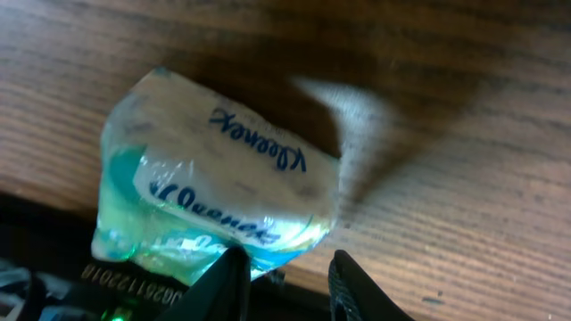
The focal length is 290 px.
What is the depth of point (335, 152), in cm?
8.0
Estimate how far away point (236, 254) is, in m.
0.080
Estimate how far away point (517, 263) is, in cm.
9.8
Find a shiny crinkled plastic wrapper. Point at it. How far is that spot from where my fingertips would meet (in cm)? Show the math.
Where the fingertips would meet: at (283, 263), depth ≈ 9.5 cm
Shiny crinkled plastic wrapper: at (217, 183), depth ≈ 6.6 cm
Forward = object depth − fingertip depth = 6.6 − 9.5 = -2.9 cm
Right of the fingertips ≈ -1.5 cm
Down from the fingertips ≈ -2.9 cm
Straight-line distance = √(forward² + right² + down²) = √((-2.9)² + (-1.5)² + (-2.9)²) = 4.4 cm
